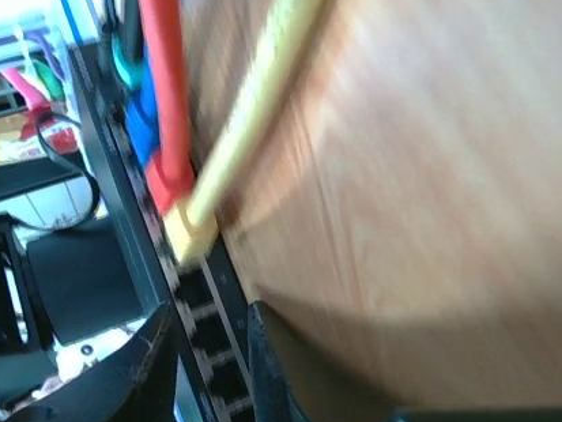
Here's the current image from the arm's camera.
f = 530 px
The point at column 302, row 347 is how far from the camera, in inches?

about 4.2 inches

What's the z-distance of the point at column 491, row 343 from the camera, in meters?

about 0.059 meters

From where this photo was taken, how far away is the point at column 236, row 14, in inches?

about 3.7 inches

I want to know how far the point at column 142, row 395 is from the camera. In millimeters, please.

about 80 millimeters

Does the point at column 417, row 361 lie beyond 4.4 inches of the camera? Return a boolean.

false

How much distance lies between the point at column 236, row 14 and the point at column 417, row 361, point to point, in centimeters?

about 6.5 centimeters

